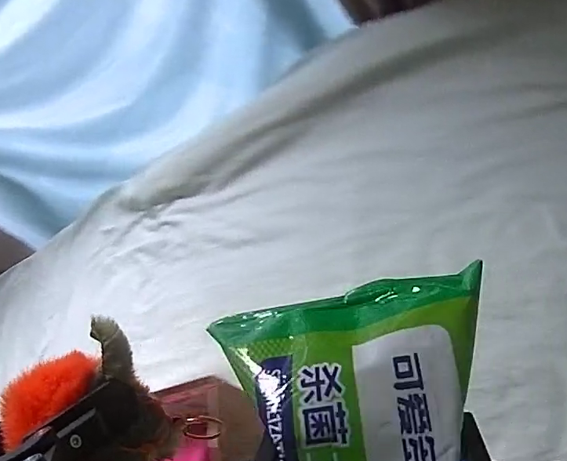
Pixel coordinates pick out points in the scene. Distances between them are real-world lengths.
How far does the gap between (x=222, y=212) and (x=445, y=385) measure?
24.76 inches

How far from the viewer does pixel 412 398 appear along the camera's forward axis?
0.301 feet

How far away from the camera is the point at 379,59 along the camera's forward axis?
2.113ft

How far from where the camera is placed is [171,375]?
1.941 feet

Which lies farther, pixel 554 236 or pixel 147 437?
pixel 554 236

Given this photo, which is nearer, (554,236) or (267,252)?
(554,236)

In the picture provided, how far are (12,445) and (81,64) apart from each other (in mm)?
984

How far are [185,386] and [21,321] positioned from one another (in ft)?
2.37

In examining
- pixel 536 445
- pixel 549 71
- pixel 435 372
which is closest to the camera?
pixel 435 372

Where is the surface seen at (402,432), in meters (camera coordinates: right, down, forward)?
(0.023, 0.041, 0.089)

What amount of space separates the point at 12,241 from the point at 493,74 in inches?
50.92

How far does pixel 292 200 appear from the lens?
62.6 centimetres

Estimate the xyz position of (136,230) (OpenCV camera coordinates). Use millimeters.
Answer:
(-261, -6, 830)

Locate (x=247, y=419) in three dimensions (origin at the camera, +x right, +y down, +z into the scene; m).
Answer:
(-0.036, 0.168, 0.410)

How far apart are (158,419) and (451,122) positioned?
484mm

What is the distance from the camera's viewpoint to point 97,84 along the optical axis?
1.01m

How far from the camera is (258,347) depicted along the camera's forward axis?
0.11 m

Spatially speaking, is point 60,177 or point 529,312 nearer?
point 529,312

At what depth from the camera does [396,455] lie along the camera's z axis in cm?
8.7

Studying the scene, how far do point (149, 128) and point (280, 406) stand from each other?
109.8 cm

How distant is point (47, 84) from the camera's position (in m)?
0.99

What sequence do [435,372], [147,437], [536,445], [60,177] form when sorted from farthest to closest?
[60,177]
[536,445]
[147,437]
[435,372]

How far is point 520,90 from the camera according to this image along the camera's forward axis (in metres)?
0.51
